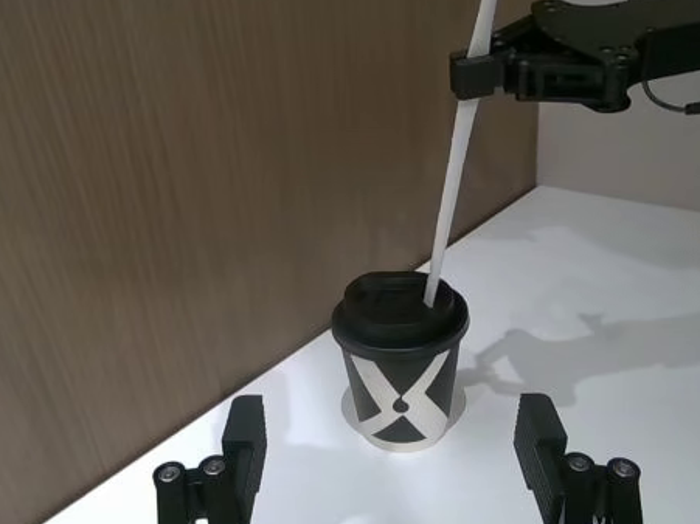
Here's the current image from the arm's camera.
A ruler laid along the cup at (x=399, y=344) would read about 4.8 inches.
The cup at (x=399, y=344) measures 2.8 inches across.
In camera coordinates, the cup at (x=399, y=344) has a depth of 14.6 inches.
